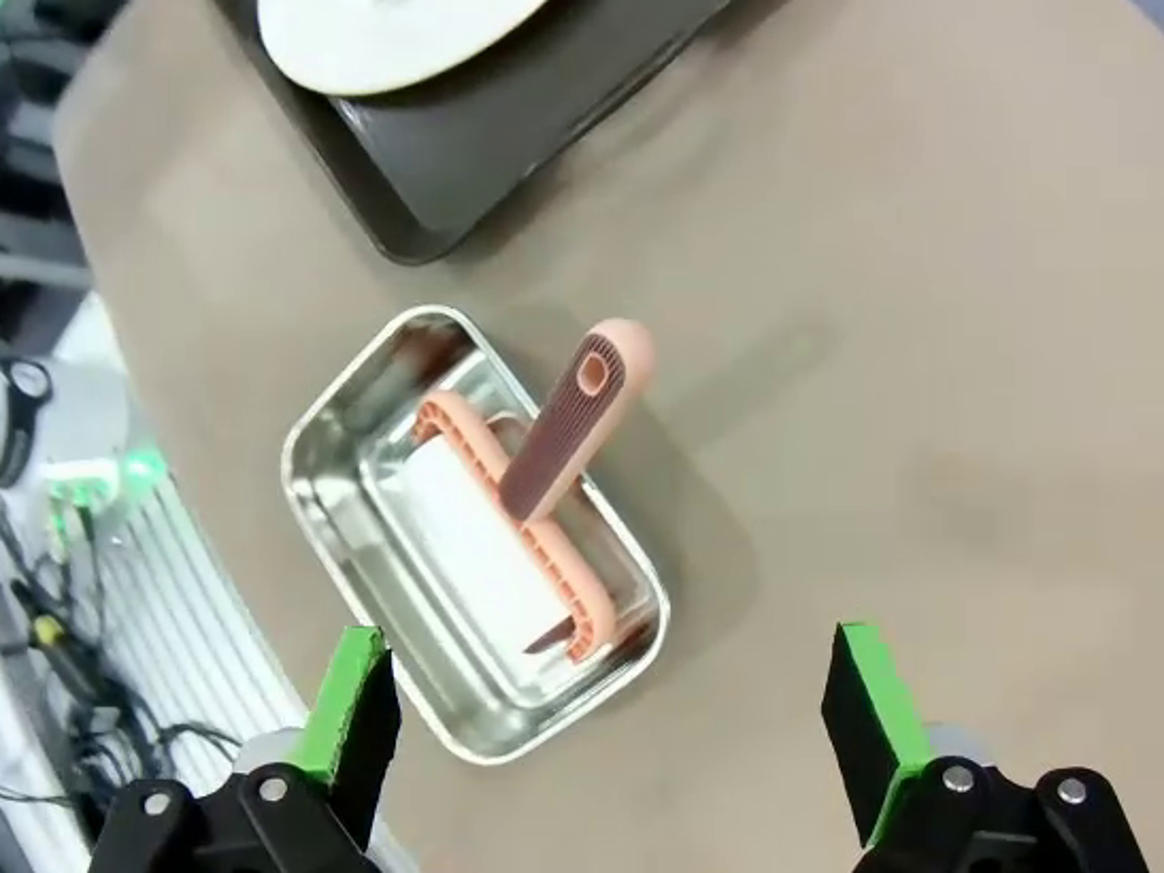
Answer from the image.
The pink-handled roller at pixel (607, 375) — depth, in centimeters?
24 centimeters, roughly.
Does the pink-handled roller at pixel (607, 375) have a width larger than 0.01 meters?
yes
